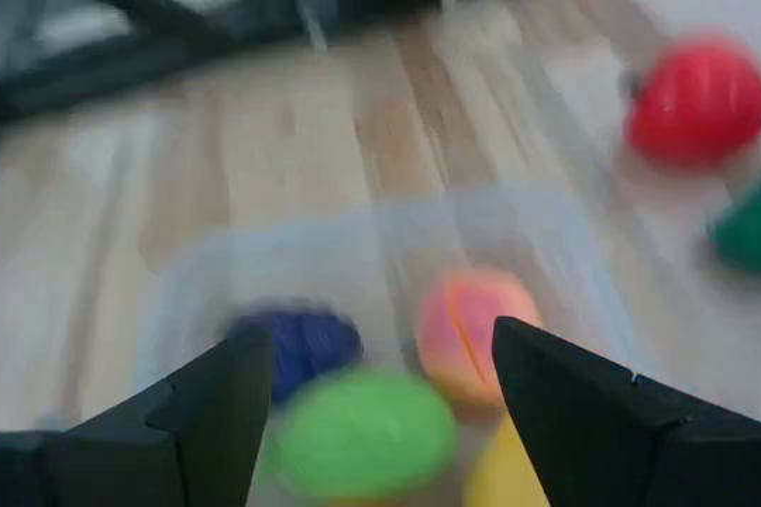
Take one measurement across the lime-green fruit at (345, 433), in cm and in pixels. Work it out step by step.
True span ≈ 6.4 cm
Endpoints: (277, 432), (456, 437)
Apparent span = sqrt((456 - 277)^2 + (437 - 432)^2) = 179 px
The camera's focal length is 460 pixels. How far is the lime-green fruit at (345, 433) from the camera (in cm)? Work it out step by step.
Depth = focal length * true span / apparent span = 460 * 6.4 / 179 = 16.4 cm
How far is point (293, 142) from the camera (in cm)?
32.1
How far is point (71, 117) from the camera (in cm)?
40.9
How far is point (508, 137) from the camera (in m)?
0.28
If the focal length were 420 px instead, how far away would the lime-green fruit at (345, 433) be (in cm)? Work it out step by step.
Depth = focal length * true span / apparent span = 420 * 6.4 / 179 = 15.0 cm
